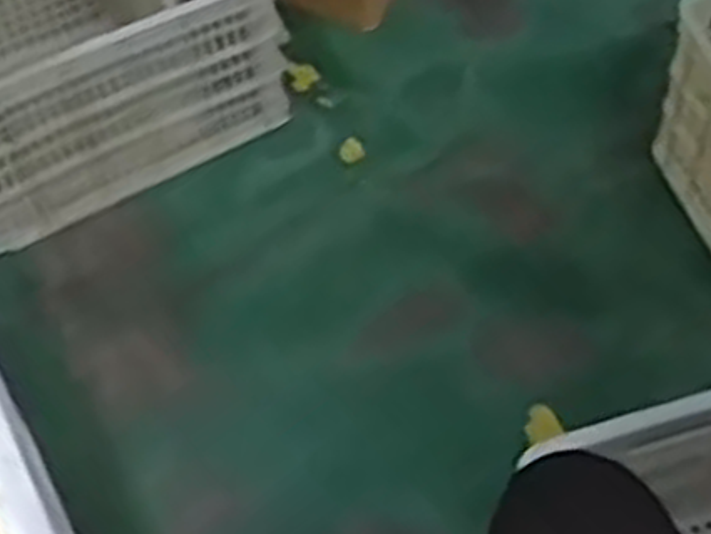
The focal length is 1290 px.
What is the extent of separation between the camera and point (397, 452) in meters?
1.48

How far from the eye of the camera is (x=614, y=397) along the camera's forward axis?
159.9 cm

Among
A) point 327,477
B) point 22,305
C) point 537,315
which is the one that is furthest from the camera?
point 22,305

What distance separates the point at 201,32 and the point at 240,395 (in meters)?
0.50

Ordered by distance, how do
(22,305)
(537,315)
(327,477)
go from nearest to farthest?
(327,477)
(537,315)
(22,305)

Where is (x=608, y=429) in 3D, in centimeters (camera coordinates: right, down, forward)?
(26.4, 17.0, 133.2)

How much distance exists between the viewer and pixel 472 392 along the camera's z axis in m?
1.58

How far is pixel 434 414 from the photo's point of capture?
1540 mm

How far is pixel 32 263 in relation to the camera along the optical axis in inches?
69.57

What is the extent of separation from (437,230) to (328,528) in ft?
1.31

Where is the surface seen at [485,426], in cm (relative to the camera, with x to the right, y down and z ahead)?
(15.9, 19.4, 156.7)

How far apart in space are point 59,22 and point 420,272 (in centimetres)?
65.4

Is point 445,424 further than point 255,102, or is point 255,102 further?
point 255,102

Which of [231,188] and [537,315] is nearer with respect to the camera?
[537,315]

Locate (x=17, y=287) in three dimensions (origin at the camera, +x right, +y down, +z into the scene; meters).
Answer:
(-0.446, 0.027, 1.766)

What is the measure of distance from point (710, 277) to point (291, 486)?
66.2 cm

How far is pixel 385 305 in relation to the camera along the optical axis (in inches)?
62.18

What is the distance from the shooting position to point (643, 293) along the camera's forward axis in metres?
1.67

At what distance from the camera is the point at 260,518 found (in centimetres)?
145.3

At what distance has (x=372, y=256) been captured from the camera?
5.145 feet

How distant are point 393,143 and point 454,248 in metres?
0.18

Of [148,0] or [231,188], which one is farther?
[231,188]

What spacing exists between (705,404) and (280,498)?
483mm
